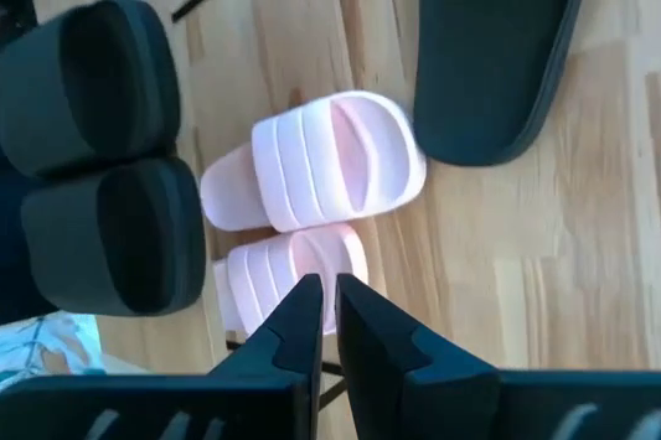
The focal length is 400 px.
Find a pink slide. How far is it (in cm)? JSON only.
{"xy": [328, 169], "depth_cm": 30.2}
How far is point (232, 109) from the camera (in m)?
0.430
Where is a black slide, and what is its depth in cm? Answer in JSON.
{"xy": [496, 40], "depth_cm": 24.0}
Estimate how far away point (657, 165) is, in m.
0.214
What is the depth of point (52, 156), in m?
0.245
